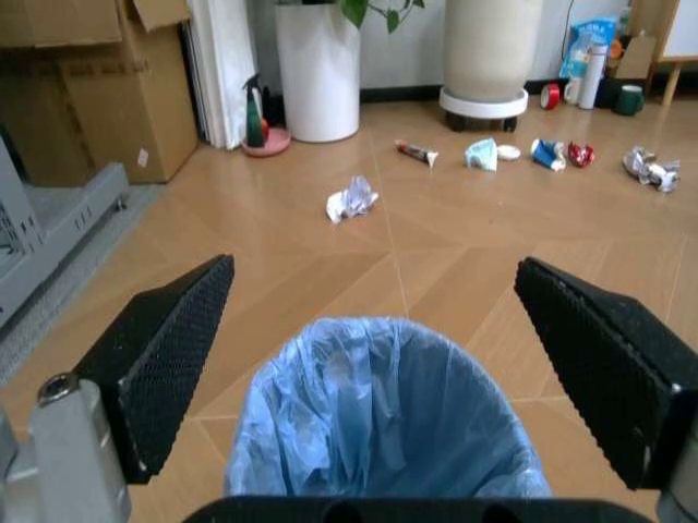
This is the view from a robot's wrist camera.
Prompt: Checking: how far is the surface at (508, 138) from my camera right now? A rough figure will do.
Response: roughly 145 cm

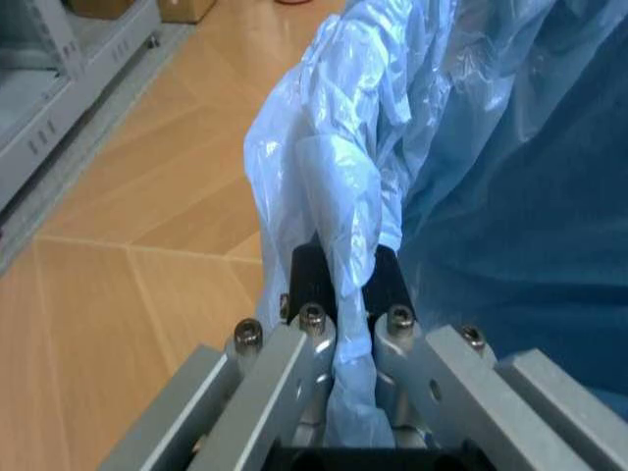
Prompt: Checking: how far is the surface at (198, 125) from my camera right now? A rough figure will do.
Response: roughly 76 cm

